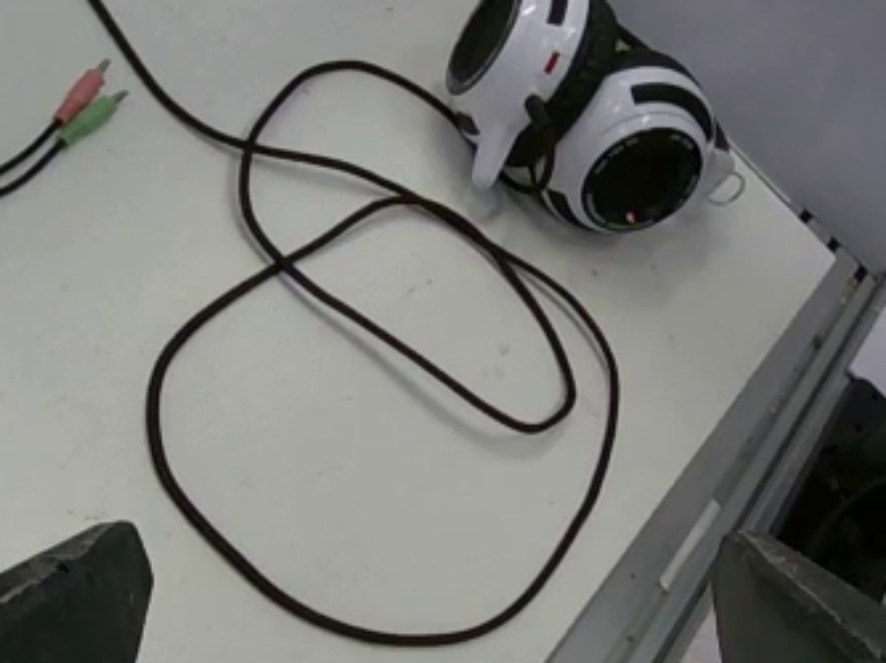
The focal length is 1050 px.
To approach the green jack plug, should a gripper at the image's centre head left or right in the picture?
A. left B. right
-> A. left
Suppose the green jack plug gets nudged to the left in the picture; would it end up more centred?
A. yes B. no
-> B. no
With 12 o'clock as straight ahead, which is closer to the direction of the headphones for a viewer at the camera looking where it looks: 3 o'clock or 9 o'clock?
A. 9 o'clock B. 3 o'clock
-> B. 3 o'clock
In the picture, is moving to the headphones from the centre a move away from or towards the left edge?
A. towards B. away from
-> B. away from
